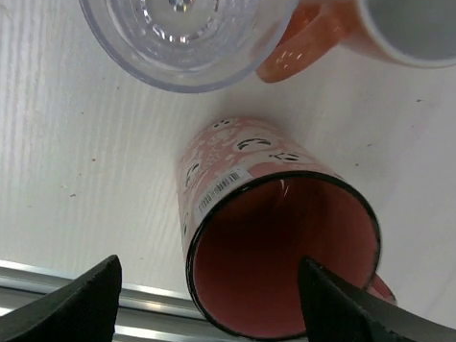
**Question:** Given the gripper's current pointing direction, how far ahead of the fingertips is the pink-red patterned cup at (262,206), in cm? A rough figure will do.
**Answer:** 10

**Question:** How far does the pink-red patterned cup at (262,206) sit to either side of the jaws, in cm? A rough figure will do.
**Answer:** right 4

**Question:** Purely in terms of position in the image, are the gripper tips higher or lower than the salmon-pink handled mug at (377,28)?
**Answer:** lower

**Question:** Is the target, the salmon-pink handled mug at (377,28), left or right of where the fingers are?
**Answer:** right

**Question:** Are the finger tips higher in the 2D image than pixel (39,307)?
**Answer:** yes

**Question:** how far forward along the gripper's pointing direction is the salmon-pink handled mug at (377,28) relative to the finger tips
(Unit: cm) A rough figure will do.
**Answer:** 6

